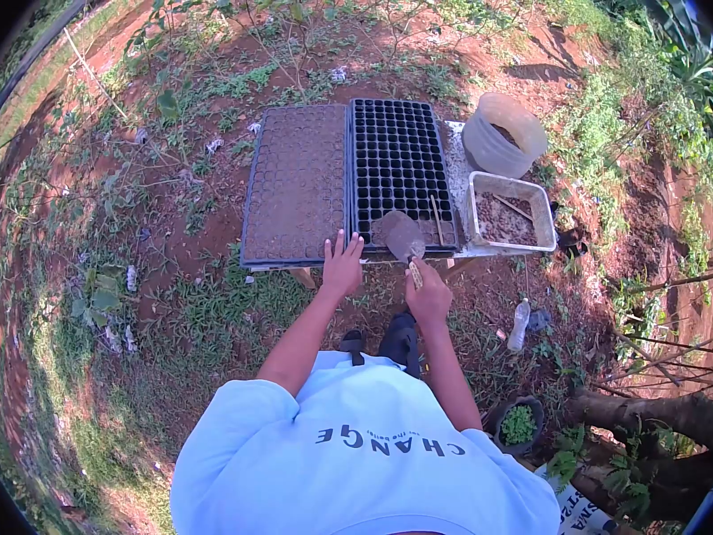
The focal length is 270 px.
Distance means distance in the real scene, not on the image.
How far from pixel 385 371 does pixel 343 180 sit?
0.49 m

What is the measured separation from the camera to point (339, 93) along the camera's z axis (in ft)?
5.49

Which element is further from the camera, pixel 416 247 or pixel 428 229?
pixel 428 229

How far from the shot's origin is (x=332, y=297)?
0.52 metres

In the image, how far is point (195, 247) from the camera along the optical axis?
4.475 ft

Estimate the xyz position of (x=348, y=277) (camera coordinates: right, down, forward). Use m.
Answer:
(-0.017, 0.022, 0.569)

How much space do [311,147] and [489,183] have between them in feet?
1.74

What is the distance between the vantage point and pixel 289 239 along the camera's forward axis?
656 millimetres

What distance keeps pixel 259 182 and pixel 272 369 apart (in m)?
0.51

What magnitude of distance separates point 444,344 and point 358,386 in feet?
0.61

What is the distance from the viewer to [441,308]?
1.564 ft

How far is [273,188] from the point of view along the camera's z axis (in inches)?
26.99

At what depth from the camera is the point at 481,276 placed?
1435 mm

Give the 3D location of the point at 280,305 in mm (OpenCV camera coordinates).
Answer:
(-401, 197, 1390)

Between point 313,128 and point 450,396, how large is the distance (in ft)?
2.52

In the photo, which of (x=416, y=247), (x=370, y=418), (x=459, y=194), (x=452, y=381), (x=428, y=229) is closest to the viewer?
(x=370, y=418)

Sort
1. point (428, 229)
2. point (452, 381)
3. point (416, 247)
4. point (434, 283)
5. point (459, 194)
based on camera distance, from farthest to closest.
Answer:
point (459, 194) > point (428, 229) > point (416, 247) > point (434, 283) > point (452, 381)

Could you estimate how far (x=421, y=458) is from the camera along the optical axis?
21.4cm

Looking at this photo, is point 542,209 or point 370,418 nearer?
point 370,418

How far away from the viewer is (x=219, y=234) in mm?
1380

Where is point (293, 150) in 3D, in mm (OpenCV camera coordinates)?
(-180, -332, 715)

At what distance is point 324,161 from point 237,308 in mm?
1004
